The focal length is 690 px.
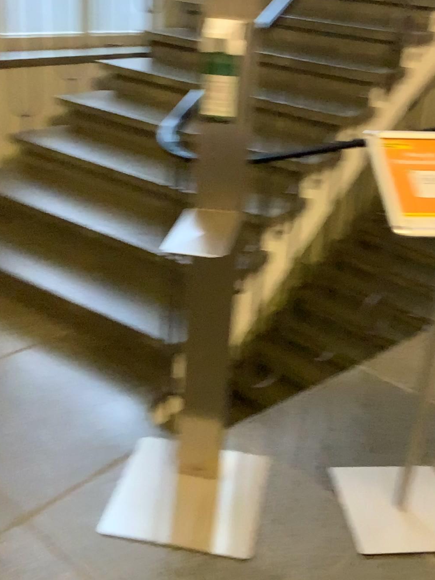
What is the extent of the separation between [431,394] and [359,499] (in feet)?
2.24

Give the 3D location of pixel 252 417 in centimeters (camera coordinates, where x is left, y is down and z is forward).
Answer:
(-12, 43, 237)

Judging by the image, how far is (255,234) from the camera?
232cm

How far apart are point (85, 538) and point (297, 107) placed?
2214 millimetres

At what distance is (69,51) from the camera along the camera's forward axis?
12.7 feet

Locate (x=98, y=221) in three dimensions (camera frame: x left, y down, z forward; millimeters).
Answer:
(502, -289, 2930)

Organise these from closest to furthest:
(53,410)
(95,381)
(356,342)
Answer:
1. (53,410)
2. (95,381)
3. (356,342)

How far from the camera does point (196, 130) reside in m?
1.66

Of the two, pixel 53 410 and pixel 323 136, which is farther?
pixel 323 136

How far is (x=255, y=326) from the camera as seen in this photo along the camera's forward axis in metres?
2.54

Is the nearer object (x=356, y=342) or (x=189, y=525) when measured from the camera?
(x=189, y=525)

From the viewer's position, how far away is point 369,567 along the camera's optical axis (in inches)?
71.8

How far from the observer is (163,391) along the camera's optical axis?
2317 millimetres

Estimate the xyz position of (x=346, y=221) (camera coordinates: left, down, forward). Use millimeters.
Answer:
(-442, -233, 2343)

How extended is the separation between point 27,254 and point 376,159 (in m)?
1.90

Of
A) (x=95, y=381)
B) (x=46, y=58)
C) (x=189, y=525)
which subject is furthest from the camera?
(x=46, y=58)

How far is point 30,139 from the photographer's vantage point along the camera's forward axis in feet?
11.8

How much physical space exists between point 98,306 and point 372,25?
2261 millimetres

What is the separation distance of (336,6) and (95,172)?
69.1 inches

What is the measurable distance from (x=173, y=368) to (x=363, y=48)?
2280mm

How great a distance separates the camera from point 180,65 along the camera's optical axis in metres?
3.96

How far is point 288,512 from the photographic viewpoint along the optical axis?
1.98m

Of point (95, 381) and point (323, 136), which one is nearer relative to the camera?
point (95, 381)
